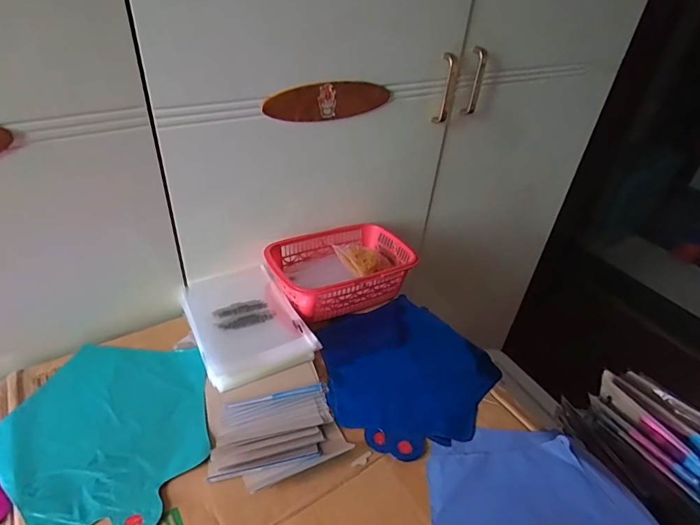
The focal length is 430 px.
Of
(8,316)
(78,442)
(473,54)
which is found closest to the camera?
(78,442)

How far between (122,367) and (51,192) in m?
0.30

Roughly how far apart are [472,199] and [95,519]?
118.8cm

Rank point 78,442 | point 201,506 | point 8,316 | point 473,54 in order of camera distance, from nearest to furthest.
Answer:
point 201,506 < point 78,442 < point 8,316 < point 473,54

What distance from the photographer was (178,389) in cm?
52.1

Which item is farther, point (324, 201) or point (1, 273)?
point (324, 201)

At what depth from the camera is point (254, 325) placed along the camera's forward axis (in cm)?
58.5

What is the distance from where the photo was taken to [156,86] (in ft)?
2.34

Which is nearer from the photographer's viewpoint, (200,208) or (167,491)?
(167,491)

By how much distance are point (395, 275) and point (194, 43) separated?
0.49 metres

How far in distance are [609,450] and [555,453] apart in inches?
7.99

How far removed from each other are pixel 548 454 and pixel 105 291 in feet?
2.13

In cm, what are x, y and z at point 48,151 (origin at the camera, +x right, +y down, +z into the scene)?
(-44.3, -16.2, 62.3)

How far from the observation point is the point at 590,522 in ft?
1.44

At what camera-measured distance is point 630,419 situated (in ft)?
1.99

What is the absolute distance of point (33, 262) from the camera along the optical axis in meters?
0.61

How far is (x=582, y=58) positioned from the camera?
0.99 m

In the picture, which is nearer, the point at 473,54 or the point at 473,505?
the point at 473,505

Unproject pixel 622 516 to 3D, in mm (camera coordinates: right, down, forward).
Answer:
(281, 262, 446)

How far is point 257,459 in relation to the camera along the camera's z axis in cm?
44.5

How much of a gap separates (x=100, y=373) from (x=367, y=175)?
51.0 centimetres

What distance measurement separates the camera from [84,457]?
44.2cm

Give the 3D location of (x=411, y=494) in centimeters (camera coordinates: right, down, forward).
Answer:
(6.3, 23.7, 43.8)
